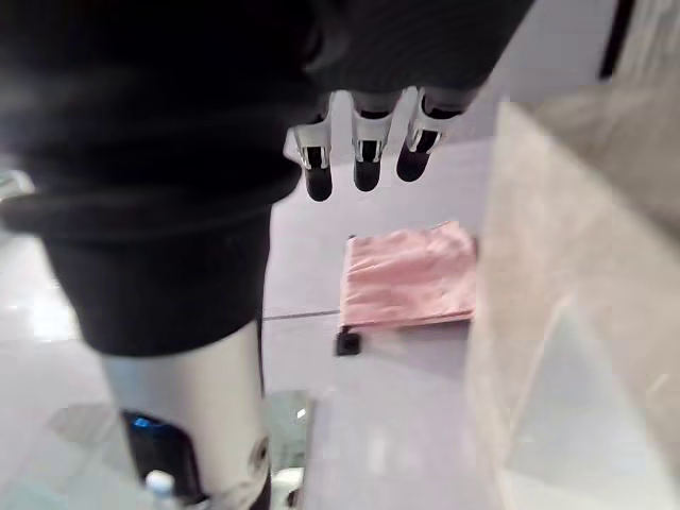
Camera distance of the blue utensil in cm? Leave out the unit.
blue utensil not found

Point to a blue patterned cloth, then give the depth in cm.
no blue patterned cloth visible

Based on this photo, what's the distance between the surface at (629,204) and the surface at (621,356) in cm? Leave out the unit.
7.4

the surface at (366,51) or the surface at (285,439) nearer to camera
surface at (366,51)

